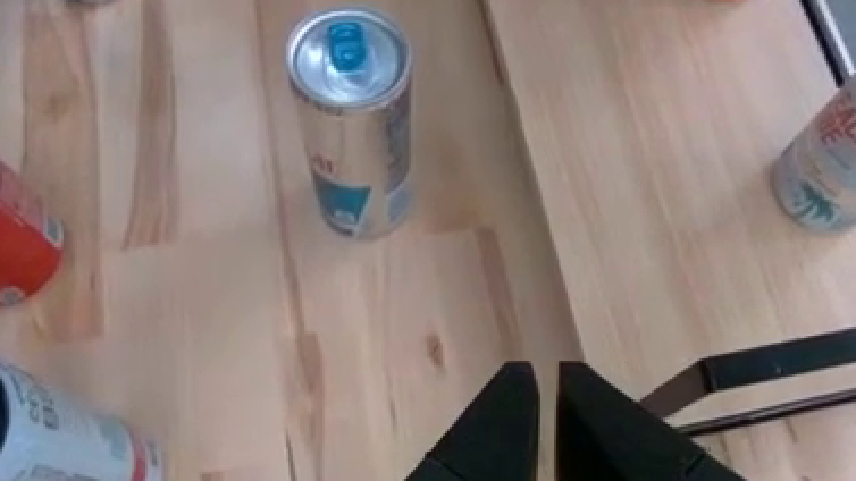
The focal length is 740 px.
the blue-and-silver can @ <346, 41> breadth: 4.6cm
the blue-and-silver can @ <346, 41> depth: 31.0cm
